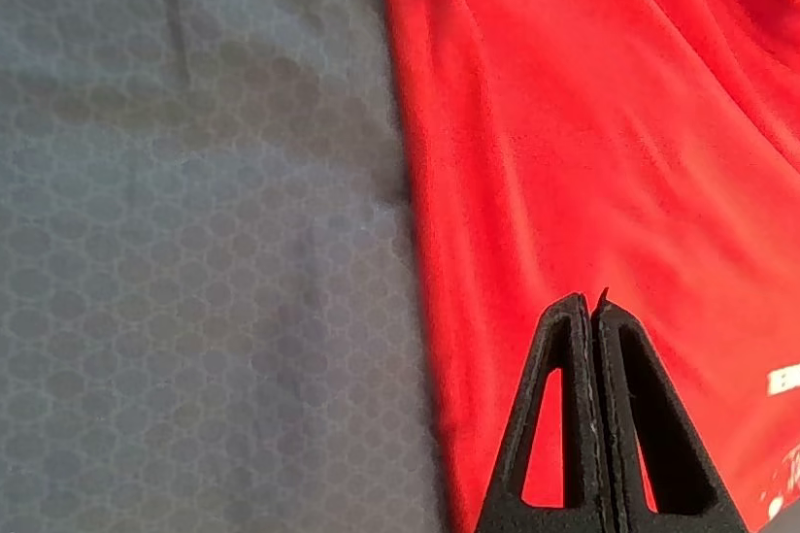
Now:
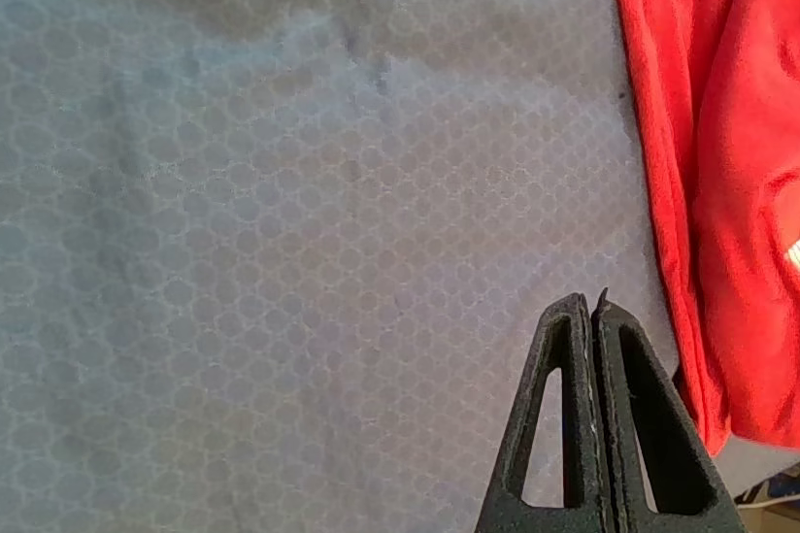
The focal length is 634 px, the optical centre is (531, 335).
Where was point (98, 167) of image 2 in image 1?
[293, 302]
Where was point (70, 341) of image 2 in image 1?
[253, 449]
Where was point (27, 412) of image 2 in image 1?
[214, 510]
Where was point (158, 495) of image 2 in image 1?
out of view
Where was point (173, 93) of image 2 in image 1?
[356, 239]
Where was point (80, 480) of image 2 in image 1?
out of view
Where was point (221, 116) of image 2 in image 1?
[390, 257]
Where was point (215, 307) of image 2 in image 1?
[367, 420]
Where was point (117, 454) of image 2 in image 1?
out of view
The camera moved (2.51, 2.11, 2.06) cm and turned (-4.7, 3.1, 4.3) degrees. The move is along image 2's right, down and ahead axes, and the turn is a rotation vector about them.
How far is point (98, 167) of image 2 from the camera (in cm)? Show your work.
In image 1: (293, 302)
Lens distortion: small
Corrected for the turn = (293, 302) rotated by (4.7, -3.1, -4.3) degrees = (247, 268)
Shift in x = 247 - 98 = 149 px
Pixels from centre = 247 - 531 = -284 px
Depth = (focal length * move right - pixels from centre * move ahead) / shift = (634 * 2.51 - (-284) * 2.06) / 149 = (1591.34 - (-585.04)) / 149 = 2176.38 / 149 = 14.6 cm
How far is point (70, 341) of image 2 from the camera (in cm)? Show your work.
In image 1: (253, 449)
Lens distortion: small
Corrected for the turn = (253, 449) rotated by (4.7, -3.1, -4.3) degrees = (223, 420)
Shift in x = 223 - 70 = 153 px
Pixels from centre = 223 - 531 = -308 px
Depth = (focal length * move right - pixels from centre * move ahead) / shift = (634 * 2.51 - (-308) * 2.06) / 153 = (1591.34 - (-634.48)) / 153 = 2225.82 / 153 = 14.5 cm
